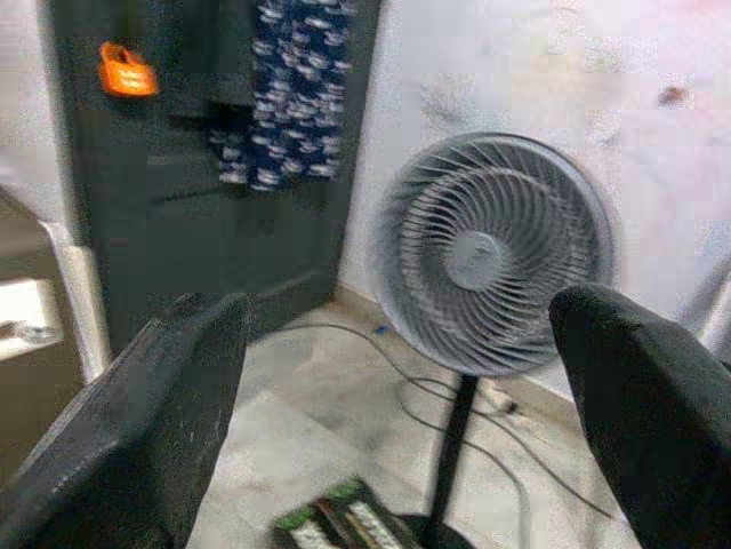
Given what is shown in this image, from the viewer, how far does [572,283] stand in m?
0.456

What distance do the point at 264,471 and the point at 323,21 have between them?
37.61 inches

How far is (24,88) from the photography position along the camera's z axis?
669 mm

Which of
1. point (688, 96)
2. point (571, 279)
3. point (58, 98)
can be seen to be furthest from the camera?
point (688, 96)

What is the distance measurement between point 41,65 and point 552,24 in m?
0.972

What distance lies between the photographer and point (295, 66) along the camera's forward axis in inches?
38.32

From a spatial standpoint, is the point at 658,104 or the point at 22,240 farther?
the point at 658,104

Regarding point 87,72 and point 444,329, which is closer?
point 444,329

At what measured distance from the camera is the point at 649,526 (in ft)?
0.232

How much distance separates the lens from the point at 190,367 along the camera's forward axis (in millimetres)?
68

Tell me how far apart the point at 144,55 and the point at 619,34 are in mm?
916

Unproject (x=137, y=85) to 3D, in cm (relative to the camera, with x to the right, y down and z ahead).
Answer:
(-37.1, -30.3, 74.8)

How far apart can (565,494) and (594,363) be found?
1.101m

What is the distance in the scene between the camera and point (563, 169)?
43.9 cm

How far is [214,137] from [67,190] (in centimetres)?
29.0

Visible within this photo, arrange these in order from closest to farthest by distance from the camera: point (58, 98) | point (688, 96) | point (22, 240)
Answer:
point (22, 240)
point (58, 98)
point (688, 96)

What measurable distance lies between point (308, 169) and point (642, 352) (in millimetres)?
1080

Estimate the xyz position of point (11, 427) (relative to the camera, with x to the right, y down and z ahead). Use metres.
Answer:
(-0.251, 0.111, 0.328)

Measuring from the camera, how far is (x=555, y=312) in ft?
0.331

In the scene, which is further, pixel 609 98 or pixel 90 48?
pixel 609 98

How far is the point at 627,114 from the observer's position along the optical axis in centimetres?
96.9

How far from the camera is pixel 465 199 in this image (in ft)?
1.596

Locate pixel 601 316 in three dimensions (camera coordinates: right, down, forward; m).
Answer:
(0.042, 0.008, 0.082)
